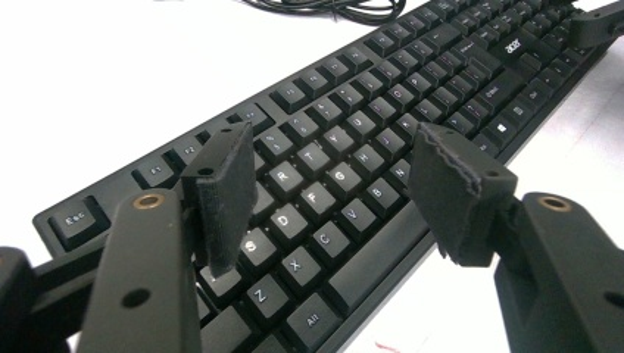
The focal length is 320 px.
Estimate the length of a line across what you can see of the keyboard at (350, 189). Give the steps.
True size ≈ 13.1 cm
Edge pixels: (289, 77), (400, 280)
Size in the image = √((400 − 289)² + (280 − 77)²) = 231 px
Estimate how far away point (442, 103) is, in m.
0.202
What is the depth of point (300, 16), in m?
0.263
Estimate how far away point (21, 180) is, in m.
0.161
